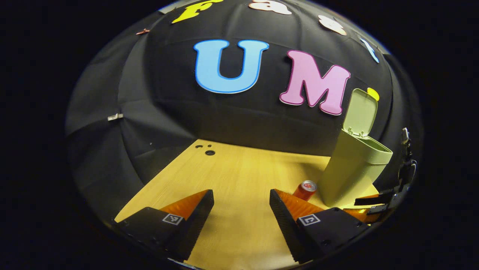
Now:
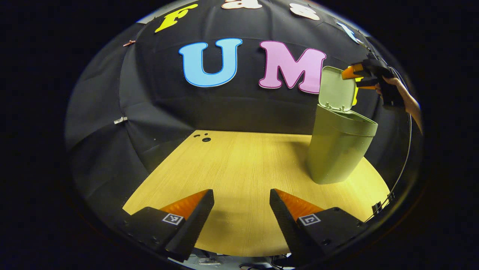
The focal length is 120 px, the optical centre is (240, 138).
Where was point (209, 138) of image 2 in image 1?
[213, 152]
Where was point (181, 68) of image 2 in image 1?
[193, 67]
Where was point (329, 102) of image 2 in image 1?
[352, 127]
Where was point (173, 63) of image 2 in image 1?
[185, 59]
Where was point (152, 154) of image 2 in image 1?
[146, 160]
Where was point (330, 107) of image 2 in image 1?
[352, 132]
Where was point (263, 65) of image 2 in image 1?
[287, 77]
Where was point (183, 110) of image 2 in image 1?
[187, 116]
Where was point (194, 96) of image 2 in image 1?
[202, 101]
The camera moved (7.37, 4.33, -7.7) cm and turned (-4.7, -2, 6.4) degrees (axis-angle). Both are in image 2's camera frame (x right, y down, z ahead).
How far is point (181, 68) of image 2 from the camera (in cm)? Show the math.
Same point in image 1: (193, 67)
Lens distortion: too large to triangulate
Depth by eye ≈ 51.1 cm
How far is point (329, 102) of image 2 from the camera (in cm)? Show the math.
Same point in image 1: (352, 127)
Lens distortion: too large to triangulate
Depth by eye ≈ 37.0 cm
